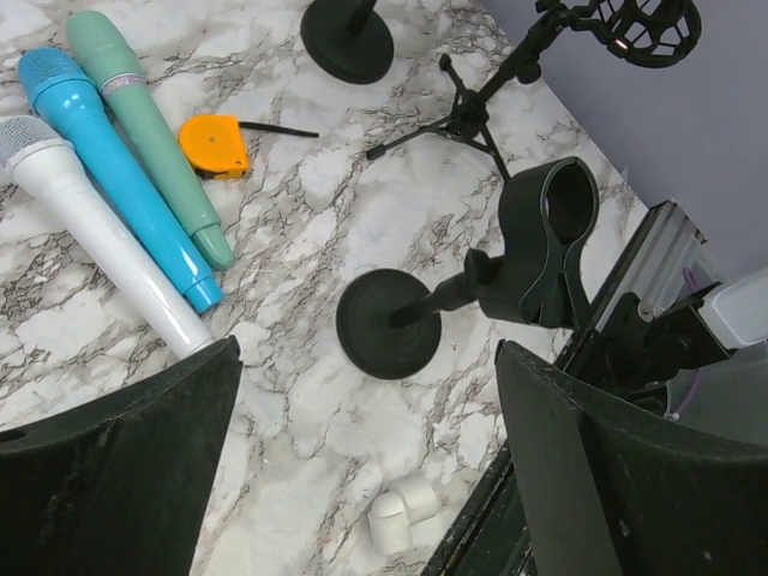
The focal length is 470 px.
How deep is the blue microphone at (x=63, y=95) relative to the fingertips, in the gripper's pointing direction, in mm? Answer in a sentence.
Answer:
The forward distance from the fingertips along the tool axis to the blue microphone at (x=63, y=95) is 261 mm.
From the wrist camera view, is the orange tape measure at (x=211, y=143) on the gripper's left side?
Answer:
yep
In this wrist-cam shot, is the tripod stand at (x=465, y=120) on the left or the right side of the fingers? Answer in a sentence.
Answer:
Relative to the end effector, the tripod stand at (x=465, y=120) falls on the right.
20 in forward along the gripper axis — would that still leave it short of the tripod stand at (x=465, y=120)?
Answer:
nope
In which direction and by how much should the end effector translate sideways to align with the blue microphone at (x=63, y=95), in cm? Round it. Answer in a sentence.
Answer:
The lateral offset of the blue microphone at (x=63, y=95) from the gripper fingertips is 24 cm left.
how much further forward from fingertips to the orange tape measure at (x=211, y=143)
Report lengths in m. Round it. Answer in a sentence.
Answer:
The axial distance from the jaws to the orange tape measure at (x=211, y=143) is 0.29 m.
